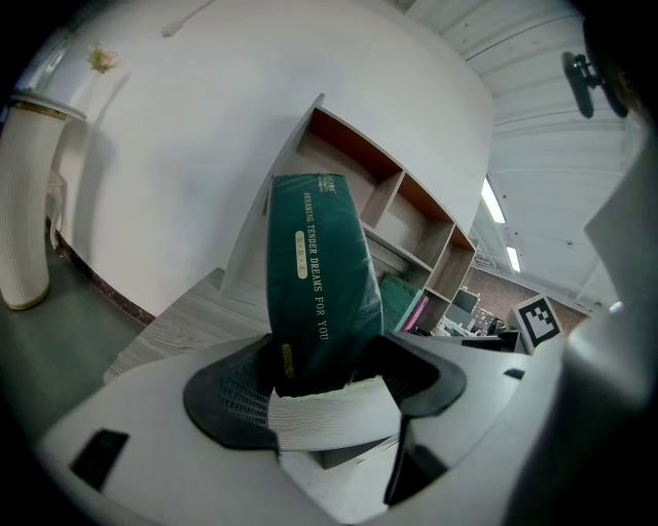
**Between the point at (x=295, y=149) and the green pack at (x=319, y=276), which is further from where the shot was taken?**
the point at (x=295, y=149)

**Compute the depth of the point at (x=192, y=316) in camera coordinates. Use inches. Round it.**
9 in

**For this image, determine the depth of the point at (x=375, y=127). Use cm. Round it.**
46 cm

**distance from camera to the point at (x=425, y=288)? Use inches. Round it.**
21 in

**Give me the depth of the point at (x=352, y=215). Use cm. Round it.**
12 cm

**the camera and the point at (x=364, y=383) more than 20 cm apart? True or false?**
false

